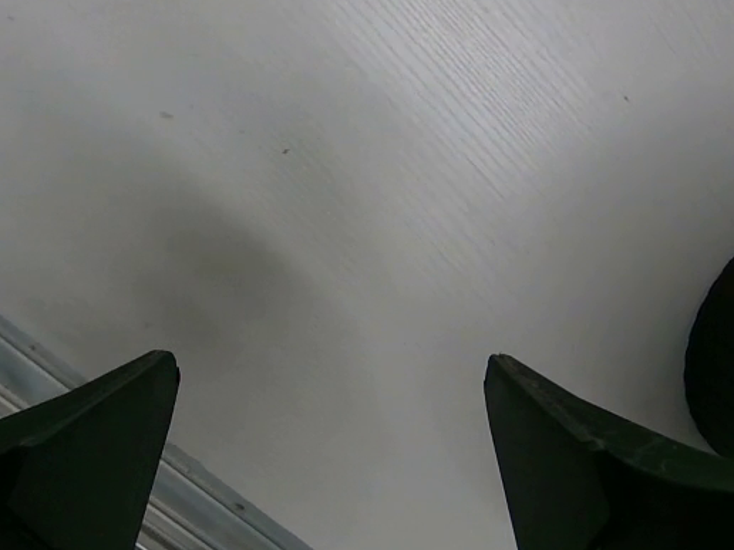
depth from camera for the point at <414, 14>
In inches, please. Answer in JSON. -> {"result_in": 10.1}
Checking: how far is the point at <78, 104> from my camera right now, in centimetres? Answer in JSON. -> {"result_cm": 25.2}
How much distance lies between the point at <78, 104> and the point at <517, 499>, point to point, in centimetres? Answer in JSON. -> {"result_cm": 24.5}
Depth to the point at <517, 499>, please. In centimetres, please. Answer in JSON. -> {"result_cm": 12.3}
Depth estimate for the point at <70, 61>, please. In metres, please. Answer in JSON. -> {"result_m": 0.247}
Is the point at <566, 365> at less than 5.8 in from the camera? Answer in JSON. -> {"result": false}
